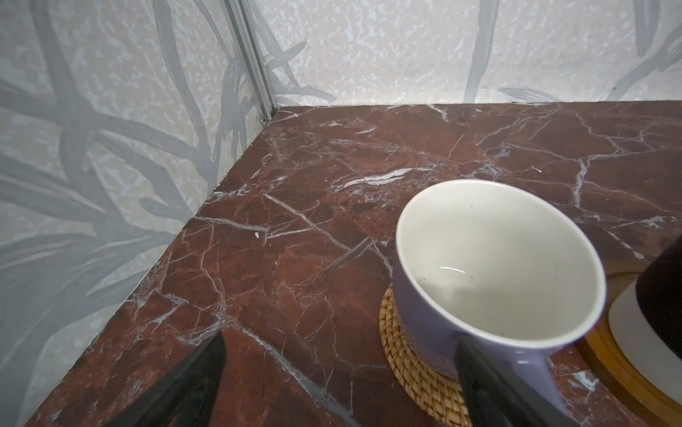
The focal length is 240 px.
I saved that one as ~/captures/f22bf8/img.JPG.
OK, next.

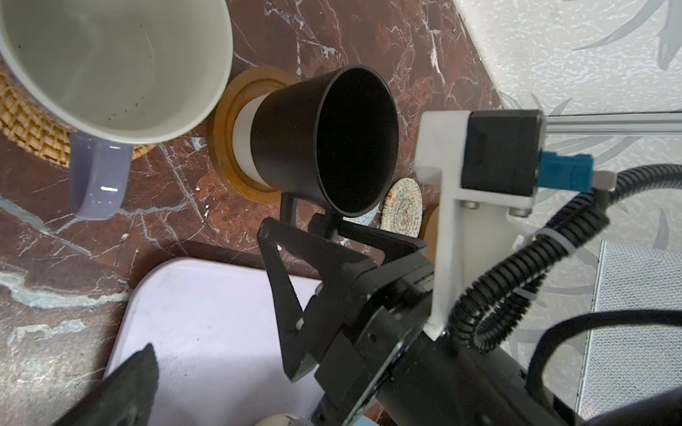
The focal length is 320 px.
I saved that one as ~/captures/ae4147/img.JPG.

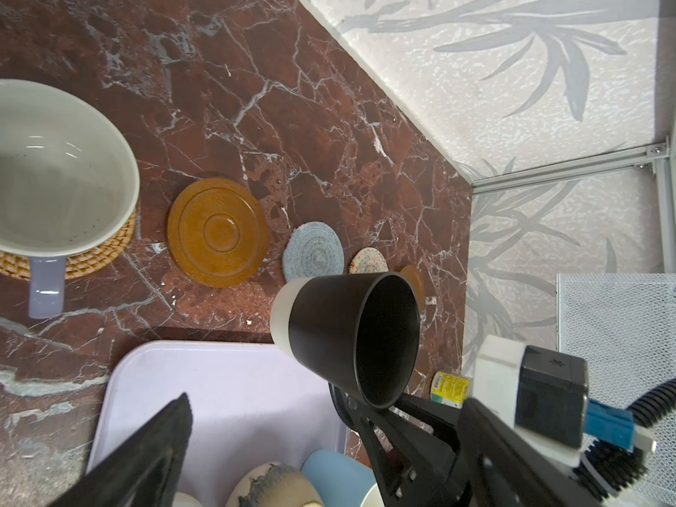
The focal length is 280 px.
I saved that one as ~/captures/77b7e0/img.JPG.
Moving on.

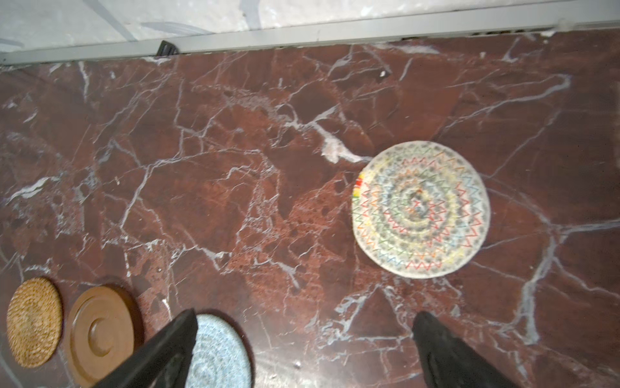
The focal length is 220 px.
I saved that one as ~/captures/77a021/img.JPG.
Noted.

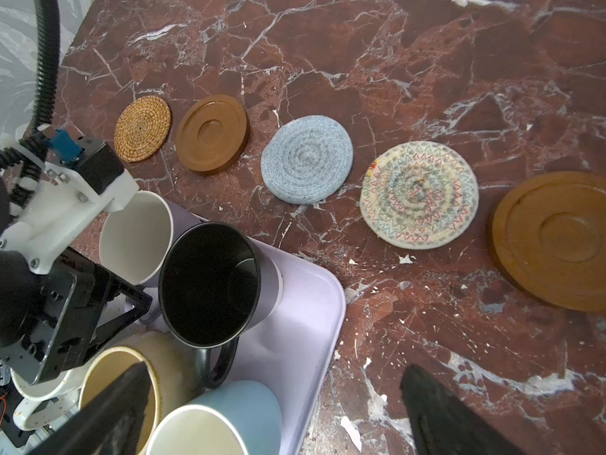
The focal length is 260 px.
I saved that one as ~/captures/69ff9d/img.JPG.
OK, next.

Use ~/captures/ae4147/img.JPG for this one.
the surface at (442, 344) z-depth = 15 cm.
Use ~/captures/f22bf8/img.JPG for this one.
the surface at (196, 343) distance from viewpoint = 20 cm.
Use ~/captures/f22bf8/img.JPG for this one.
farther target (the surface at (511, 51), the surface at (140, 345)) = The surface at (511, 51).
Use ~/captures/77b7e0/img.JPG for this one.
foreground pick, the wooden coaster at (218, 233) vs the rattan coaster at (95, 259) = The rattan coaster.
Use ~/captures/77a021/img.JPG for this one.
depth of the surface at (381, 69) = 21 cm.
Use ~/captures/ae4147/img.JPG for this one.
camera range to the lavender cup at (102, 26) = 16 cm.
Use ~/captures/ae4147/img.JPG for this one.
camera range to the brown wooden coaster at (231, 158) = 24 cm.
